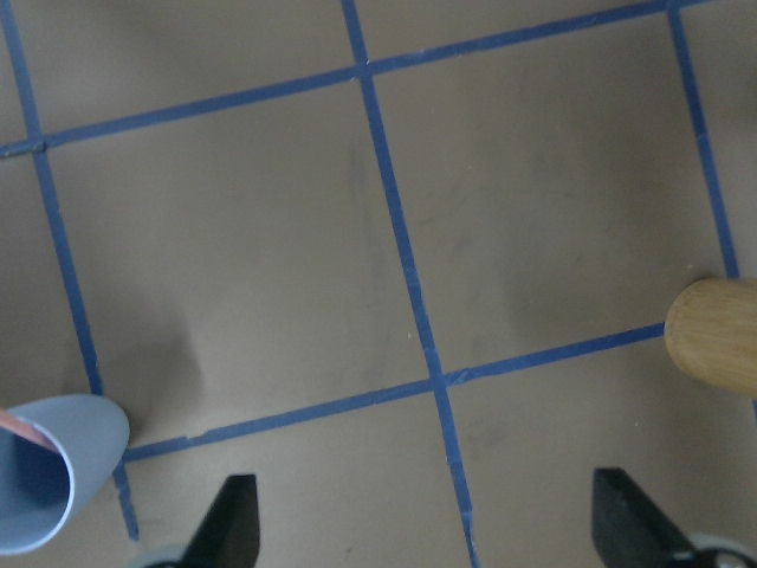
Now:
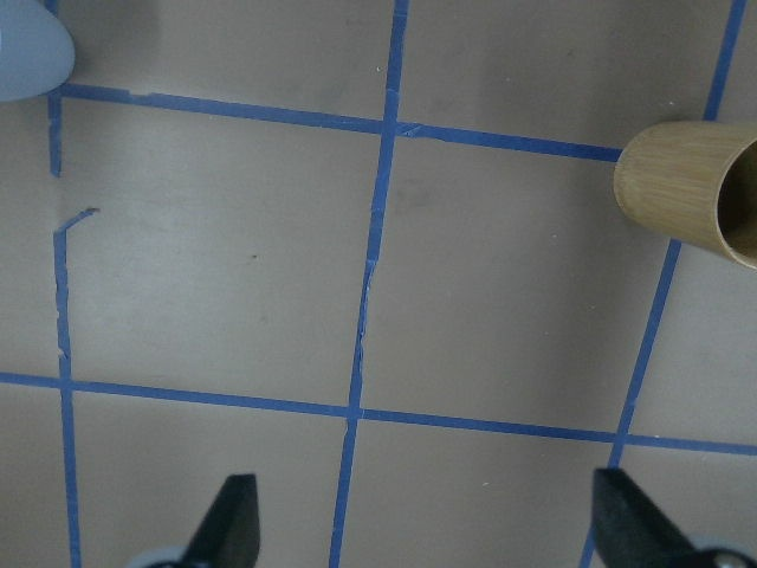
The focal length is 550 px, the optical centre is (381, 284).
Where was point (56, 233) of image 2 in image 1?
out of view
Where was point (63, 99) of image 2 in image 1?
[126, 466]
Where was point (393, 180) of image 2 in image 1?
[459, 428]
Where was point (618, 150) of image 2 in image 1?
[660, 324]
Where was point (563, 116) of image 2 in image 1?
[596, 313]
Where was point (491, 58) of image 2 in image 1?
[509, 289]
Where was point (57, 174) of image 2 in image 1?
[136, 538]
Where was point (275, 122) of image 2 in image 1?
[330, 416]
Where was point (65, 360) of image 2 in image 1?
out of view
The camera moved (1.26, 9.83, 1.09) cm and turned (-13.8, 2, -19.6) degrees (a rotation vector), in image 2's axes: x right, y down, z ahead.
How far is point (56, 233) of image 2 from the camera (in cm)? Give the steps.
Match in image 1: out of view, so can't triangulate
Depth by eye: about 42.7 cm
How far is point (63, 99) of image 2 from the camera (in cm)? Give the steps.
Match in image 1: (126, 466)
Lens distortion: small
With the camera's turn undone = (126, 466) rotated by (13.8, -2, 19.6) degrees = (87, 235)
Disparity in y = 235 - 99 = 136 px
Pixels from centre = 235 - 284 = -49 px
Depth = (focal length * move down - pixels from centre * move ahead) / disparity = (550 * 9.83 - (-49) * 1.09) / 136 = (5406.5 - (-53.41)) / 136 = 5459.91 / 136 = 40.1 cm
